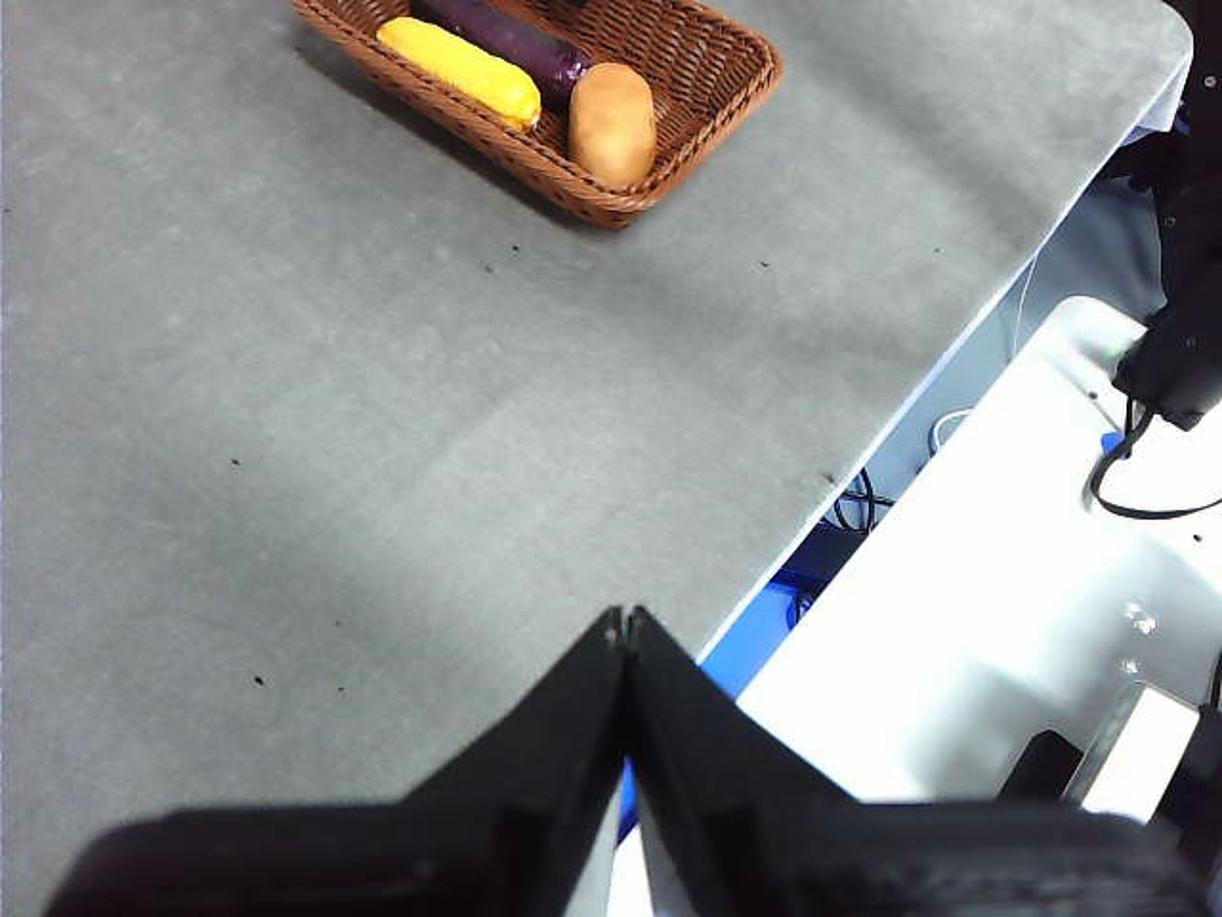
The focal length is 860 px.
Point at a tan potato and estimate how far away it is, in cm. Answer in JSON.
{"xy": [613, 132], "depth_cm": 55.6}
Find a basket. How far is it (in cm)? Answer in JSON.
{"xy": [711, 67], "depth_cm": 62.3}
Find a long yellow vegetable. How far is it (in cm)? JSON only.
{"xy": [440, 52], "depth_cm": 58.5}
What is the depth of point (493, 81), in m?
0.576
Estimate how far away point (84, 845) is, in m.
0.372
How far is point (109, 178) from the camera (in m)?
0.545
